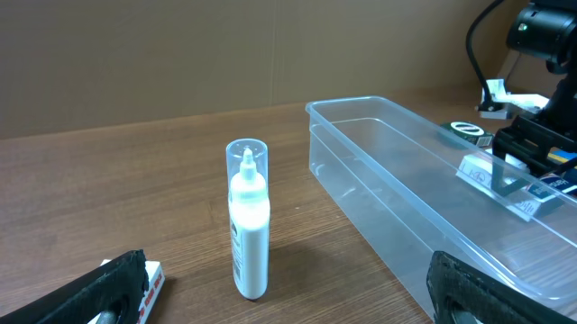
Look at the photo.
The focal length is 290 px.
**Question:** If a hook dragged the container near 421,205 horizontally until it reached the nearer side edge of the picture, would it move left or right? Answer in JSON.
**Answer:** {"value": "right"}

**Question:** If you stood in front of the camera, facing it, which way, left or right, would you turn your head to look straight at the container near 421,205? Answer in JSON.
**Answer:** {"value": "left"}

